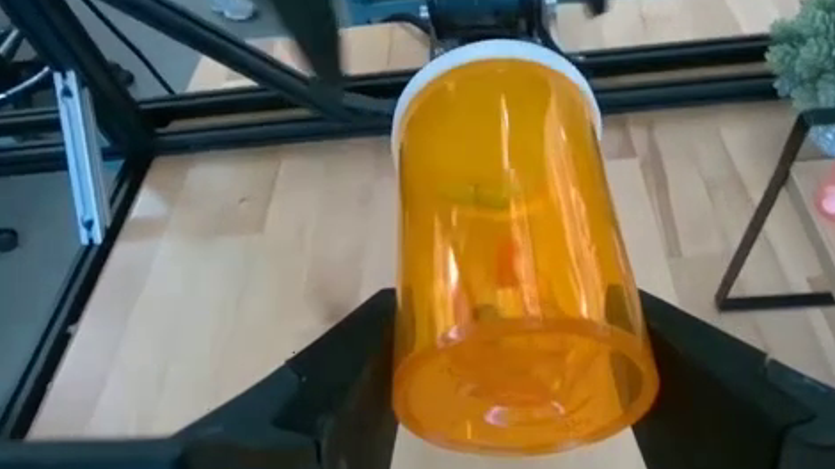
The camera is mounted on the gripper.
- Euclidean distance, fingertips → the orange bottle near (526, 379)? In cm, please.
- ~2.5 cm
